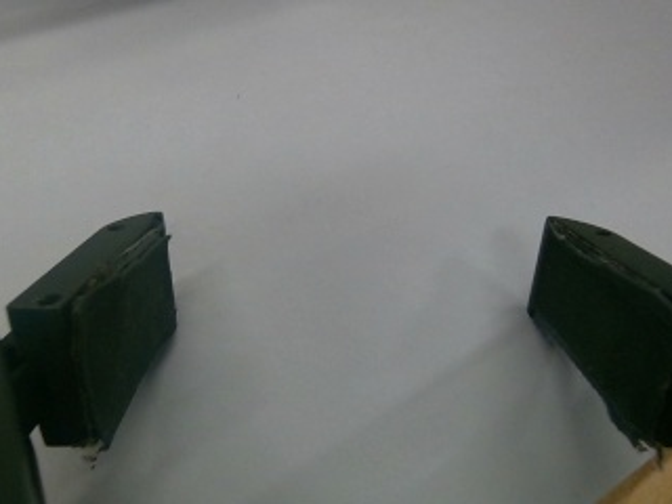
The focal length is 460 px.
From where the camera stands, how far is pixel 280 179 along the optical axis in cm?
12.6

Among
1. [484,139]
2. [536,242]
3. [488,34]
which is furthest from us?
[488,34]

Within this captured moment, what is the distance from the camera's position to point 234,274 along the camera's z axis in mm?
109

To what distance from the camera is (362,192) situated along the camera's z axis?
12.5 cm

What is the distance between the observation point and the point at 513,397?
9.6cm

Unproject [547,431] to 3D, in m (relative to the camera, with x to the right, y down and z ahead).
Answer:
(0.042, 0.036, 0.092)

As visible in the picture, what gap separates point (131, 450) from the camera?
0.283 ft

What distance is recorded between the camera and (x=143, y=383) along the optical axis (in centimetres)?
9.3

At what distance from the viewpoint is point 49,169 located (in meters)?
0.124

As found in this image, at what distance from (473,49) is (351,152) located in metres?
0.070

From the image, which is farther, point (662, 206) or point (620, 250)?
point (662, 206)

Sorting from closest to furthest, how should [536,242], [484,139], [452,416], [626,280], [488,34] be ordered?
[626,280], [452,416], [536,242], [484,139], [488,34]

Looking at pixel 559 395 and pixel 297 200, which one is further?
pixel 297 200

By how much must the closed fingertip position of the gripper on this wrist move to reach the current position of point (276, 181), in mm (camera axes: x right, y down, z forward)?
(-23, -21, 14)

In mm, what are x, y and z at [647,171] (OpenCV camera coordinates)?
(91, -24, 134)

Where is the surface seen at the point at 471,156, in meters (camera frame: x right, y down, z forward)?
(0.039, -0.028, 0.134)

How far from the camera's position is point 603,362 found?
7.3 centimetres

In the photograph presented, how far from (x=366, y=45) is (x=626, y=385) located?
0.137m

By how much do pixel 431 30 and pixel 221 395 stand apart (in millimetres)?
148

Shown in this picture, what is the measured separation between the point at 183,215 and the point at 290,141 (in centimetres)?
3.9

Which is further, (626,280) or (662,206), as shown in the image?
(662,206)

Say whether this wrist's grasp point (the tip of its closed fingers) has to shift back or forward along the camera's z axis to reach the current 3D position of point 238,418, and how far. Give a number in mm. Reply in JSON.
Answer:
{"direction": "back", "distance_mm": 21}

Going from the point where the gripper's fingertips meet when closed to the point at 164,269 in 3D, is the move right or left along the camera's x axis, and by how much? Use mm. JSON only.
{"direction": "left", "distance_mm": 39}

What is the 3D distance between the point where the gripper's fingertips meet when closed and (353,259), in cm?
0.3

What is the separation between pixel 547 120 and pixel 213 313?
0.383 ft

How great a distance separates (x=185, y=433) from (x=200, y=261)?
40 millimetres

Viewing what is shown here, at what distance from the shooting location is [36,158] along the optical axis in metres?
0.126
